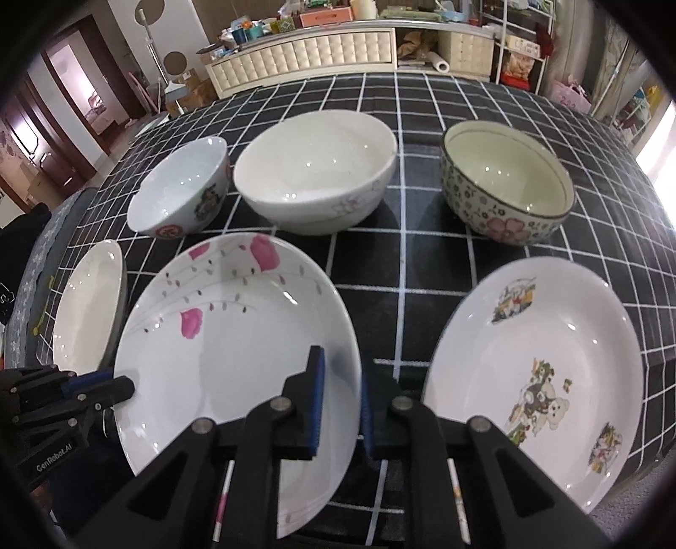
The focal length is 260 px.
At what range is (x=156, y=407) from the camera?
141 mm

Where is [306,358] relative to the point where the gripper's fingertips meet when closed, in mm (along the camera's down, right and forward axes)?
(4, -19, 13)

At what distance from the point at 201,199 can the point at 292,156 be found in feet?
0.264

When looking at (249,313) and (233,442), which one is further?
(249,313)

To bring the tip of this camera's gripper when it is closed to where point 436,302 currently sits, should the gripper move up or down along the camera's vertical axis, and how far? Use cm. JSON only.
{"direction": "up", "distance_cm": 2.7}

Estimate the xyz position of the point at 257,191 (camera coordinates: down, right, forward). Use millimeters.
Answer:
(-68, -58, 169)

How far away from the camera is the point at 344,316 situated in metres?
0.117

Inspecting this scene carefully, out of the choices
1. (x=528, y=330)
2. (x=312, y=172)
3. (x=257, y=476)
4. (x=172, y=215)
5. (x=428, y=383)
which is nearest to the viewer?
(x=257, y=476)

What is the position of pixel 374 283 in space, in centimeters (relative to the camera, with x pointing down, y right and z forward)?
(-0.2, 2.3, 16.9)

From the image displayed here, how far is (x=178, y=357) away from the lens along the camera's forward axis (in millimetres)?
159

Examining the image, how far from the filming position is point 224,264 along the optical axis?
167 millimetres

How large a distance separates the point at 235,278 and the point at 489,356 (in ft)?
0.561

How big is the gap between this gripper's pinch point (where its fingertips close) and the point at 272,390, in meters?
0.049

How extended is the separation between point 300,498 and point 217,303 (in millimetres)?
137

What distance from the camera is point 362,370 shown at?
9.9 centimetres

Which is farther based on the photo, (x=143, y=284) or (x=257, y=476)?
(x=143, y=284)

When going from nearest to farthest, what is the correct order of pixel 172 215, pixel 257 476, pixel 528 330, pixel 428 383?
pixel 257 476 < pixel 428 383 < pixel 528 330 < pixel 172 215

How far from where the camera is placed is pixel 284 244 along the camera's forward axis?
143 mm

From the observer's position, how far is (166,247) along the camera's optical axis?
0.717 feet

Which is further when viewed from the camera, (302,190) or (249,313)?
(302,190)

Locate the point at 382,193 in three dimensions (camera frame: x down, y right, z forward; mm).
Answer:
(-59, 28, 153)

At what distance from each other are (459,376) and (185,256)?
0.191 metres

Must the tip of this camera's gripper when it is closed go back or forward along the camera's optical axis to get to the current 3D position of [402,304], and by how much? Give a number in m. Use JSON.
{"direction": "forward", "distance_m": 0.031}

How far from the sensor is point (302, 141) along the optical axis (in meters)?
0.185

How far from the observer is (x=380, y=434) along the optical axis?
0.068 meters

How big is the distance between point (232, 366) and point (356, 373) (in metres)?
0.092

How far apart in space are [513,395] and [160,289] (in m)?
0.251
